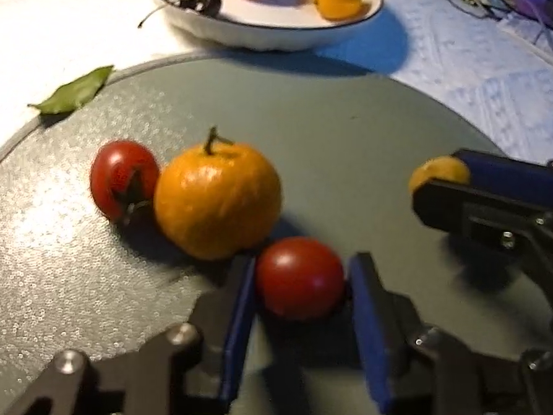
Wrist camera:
Wider than 4.7 cm? I mean the red cherry tomato at <298, 274>. True or false?
false
